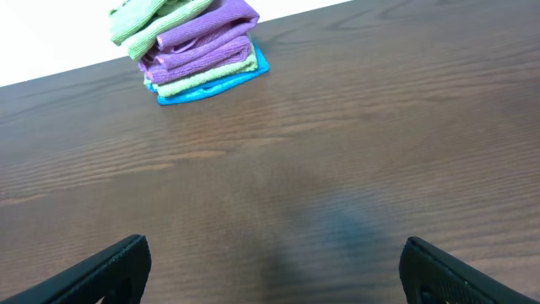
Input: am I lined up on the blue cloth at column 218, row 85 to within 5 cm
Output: No.
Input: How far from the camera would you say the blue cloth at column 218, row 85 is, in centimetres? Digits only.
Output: 40.0
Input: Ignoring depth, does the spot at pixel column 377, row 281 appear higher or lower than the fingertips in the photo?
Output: Lower.
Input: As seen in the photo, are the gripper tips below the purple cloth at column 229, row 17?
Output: Yes.
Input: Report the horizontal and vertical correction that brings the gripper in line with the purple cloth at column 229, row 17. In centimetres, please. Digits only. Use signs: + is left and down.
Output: +5.4, -7.3
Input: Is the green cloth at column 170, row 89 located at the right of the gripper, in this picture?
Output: No.
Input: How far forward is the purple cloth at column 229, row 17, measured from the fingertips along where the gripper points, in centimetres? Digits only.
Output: 32.2
